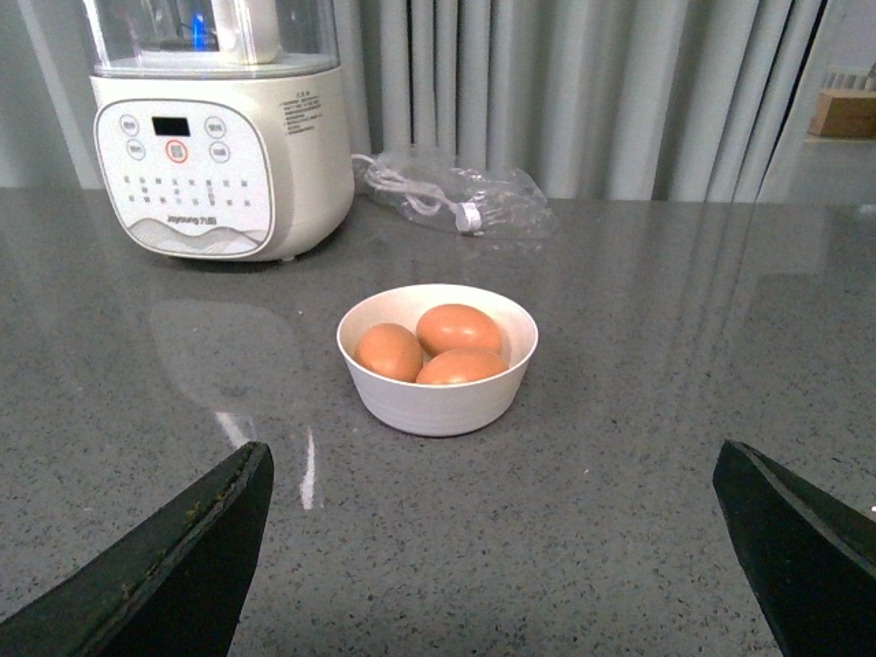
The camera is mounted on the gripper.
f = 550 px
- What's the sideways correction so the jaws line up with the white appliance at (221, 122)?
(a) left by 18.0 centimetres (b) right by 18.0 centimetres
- (a) left by 18.0 centimetres
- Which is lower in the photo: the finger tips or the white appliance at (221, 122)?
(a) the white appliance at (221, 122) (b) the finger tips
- (b) the finger tips
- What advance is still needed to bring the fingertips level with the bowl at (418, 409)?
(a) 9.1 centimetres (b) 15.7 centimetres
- (b) 15.7 centimetres
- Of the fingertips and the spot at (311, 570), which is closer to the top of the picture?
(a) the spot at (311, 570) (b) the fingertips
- (b) the fingertips
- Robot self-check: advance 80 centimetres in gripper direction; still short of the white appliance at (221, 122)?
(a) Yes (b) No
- (b) No
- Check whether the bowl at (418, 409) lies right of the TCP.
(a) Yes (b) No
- (b) No
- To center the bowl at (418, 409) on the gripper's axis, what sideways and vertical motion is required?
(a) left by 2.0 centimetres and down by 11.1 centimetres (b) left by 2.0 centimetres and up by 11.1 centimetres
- (a) left by 2.0 centimetres and down by 11.1 centimetres
